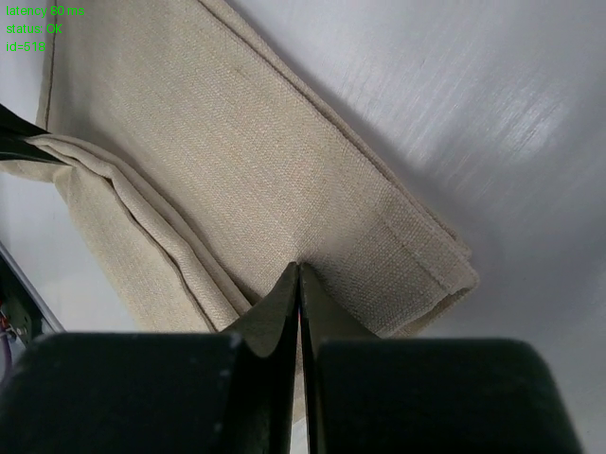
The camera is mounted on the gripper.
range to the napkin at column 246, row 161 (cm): 15.1
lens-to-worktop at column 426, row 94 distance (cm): 10.7
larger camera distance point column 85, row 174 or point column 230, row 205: point column 85, row 174
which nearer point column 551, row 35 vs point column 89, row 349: point column 89, row 349
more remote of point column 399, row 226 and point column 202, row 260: point column 202, row 260
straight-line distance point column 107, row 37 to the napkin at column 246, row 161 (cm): 11.1
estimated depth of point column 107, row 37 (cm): 18.9
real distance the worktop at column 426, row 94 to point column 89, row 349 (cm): 10.5
